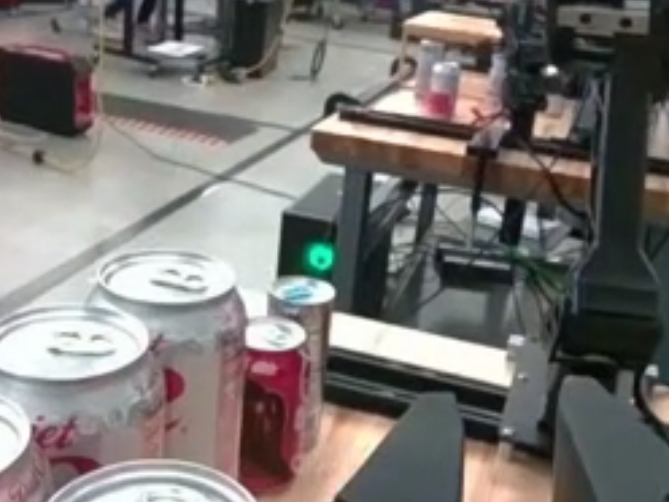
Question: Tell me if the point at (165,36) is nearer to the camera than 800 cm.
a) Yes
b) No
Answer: a

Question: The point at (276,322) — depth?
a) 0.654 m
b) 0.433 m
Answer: a

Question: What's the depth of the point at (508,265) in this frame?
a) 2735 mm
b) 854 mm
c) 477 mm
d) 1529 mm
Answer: a

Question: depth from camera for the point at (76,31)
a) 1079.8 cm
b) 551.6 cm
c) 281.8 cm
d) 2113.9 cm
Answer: b

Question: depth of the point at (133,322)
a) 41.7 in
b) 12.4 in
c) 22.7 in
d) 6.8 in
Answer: b

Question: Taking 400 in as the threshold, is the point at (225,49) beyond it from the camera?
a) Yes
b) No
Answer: b

